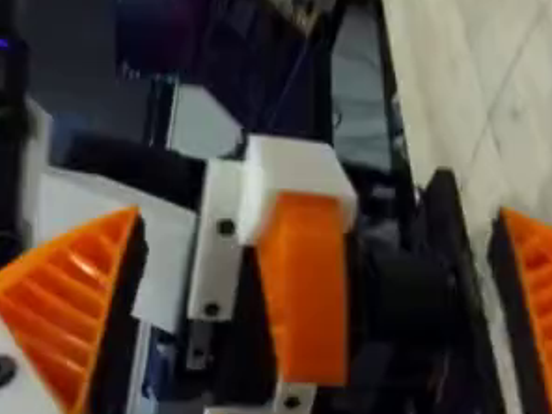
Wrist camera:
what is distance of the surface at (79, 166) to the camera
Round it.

about 36 cm

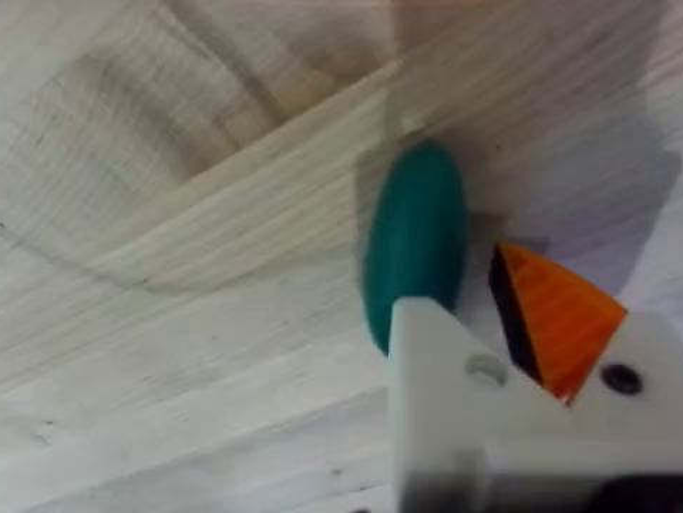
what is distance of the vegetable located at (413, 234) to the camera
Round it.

about 18 cm

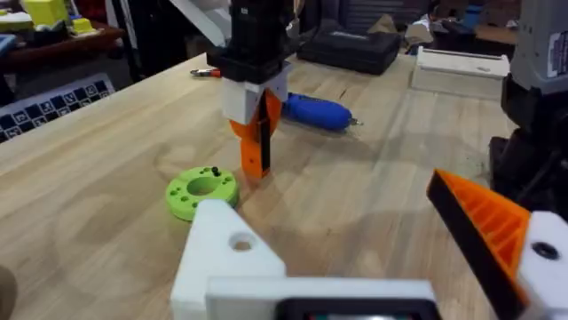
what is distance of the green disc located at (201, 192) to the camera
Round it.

about 42 cm

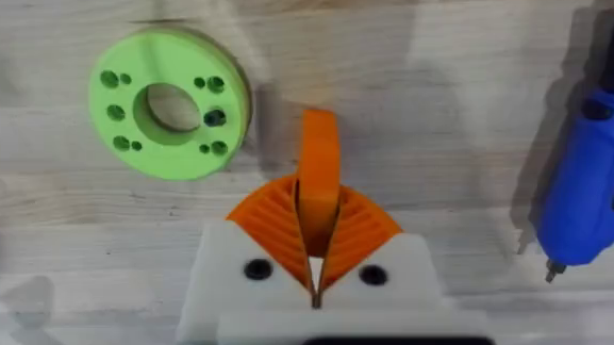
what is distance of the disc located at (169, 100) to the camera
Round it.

about 23 cm

